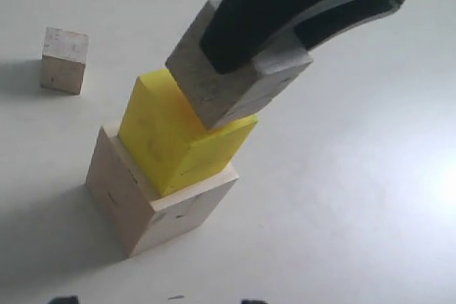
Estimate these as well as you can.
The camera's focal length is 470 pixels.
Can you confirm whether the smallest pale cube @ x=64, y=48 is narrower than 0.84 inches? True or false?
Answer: false
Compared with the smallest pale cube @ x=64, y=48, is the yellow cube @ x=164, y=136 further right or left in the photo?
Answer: right
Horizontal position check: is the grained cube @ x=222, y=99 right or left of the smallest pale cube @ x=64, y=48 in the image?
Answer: right
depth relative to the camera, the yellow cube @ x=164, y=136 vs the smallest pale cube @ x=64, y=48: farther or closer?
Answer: closer
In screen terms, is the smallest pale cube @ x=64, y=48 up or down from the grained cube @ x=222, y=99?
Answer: up
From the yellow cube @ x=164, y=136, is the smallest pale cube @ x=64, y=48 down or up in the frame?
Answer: up
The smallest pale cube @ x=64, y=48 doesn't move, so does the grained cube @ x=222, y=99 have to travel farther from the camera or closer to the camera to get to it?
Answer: farther
